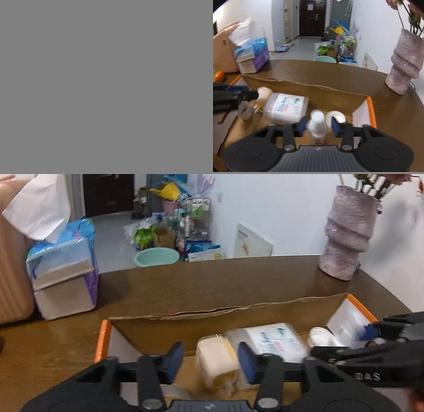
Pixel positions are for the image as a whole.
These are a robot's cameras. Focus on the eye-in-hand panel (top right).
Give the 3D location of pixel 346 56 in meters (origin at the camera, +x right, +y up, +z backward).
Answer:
(0.515, 0.743, -1.702)

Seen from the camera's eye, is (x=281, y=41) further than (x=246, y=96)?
Yes

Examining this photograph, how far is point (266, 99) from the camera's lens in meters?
0.190

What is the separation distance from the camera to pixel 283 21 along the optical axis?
230.5 cm

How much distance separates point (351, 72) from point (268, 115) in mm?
321

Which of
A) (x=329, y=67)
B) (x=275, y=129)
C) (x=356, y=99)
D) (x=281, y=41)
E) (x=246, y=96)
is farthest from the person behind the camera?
(x=281, y=41)

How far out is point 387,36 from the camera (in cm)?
60.3

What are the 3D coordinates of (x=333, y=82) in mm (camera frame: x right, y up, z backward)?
(45, 42, -310)

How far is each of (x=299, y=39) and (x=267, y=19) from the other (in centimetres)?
198.1

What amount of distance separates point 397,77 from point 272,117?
1.326 ft

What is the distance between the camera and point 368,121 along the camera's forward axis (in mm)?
141

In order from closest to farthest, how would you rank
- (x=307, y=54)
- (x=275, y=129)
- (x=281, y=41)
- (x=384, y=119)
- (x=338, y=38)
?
(x=275, y=129) < (x=384, y=119) < (x=338, y=38) < (x=307, y=54) < (x=281, y=41)

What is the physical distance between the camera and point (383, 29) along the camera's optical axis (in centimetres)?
63.9

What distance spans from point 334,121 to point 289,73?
0.925 ft

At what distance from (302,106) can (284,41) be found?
3.428 metres

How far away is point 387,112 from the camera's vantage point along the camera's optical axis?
0.231 meters

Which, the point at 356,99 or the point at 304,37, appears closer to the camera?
the point at 356,99

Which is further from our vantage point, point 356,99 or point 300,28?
point 300,28

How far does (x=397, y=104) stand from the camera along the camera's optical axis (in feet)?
0.833

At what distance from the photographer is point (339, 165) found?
0.134 feet

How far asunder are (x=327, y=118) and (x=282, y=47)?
298.1 centimetres

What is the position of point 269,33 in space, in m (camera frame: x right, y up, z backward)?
(-1.289, 1.597, -1.940)

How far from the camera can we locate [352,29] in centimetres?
172.6
